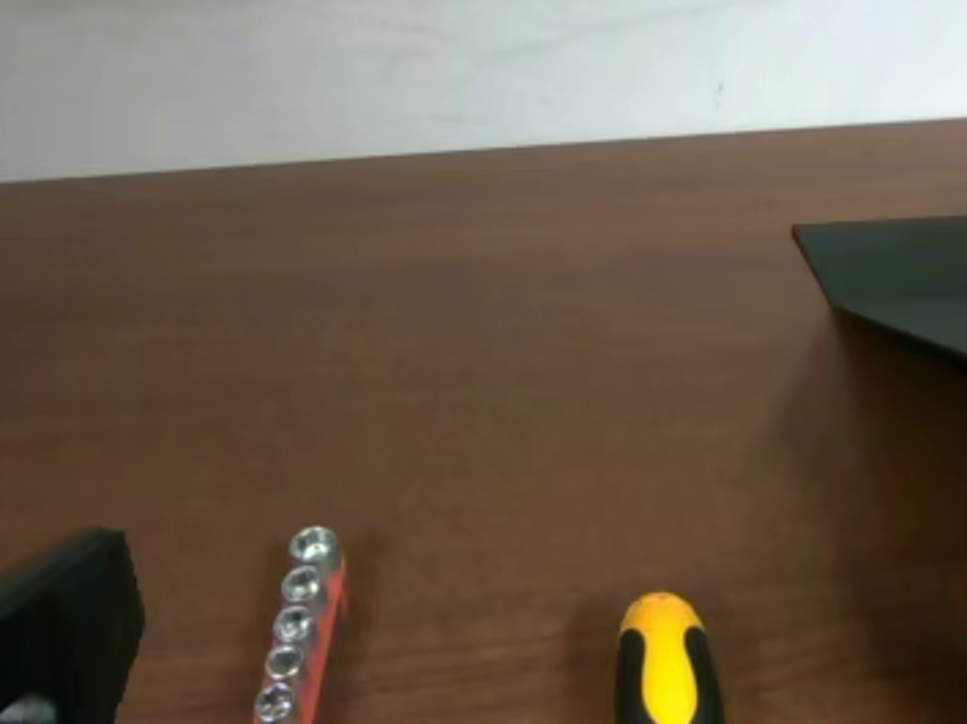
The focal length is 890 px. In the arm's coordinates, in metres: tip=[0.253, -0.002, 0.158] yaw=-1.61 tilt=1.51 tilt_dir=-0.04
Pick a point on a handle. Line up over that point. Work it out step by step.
Handle: pixel (665, 678)
Spot straight below the gripper: below the image
Gap right in the image ≈ 0.022 m
Gap up in the image ≈ 0.082 m
Image right, in the arm's axes = (cos(yaw), sin(yaw)) = (cos(-1.61), sin(-1.61)) = (-0.039, -0.999)
Image up, in the arm's axes = (-sin(yaw), cos(yaw)) = (0.999, -0.039)
Move = gap right × image right + gap up × image up = 0.022 × (-0.039, -0.999) + 0.082 × (0.999, -0.039) = (0.081, -0.025) m
Goal = tip + move = (0.253, -0.002) + (0.081, -0.025) = (0.334, -0.027) m
Distance to move = √(0.081² + (-0.025)²) = 0.085 m
Lined up already (within 0.02 m)? 0.085 ≥ 0.02, so no
